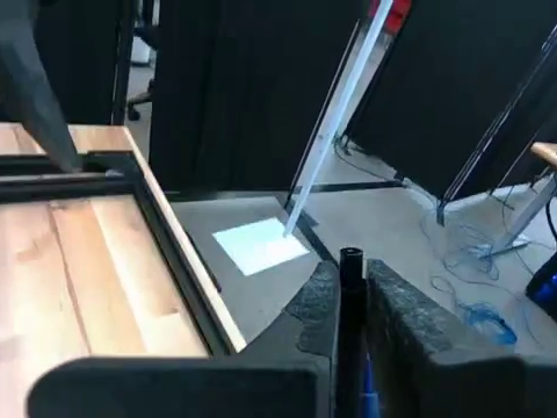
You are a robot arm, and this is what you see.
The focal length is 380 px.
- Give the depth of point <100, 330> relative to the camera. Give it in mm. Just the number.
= 378
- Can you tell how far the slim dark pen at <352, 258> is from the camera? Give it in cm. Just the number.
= 10.3
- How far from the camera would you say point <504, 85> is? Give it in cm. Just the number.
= 207.8
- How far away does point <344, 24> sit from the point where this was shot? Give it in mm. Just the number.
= 1471
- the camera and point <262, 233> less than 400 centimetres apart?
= Yep.
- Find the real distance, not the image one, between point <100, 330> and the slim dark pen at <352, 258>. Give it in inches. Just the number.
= 13.9
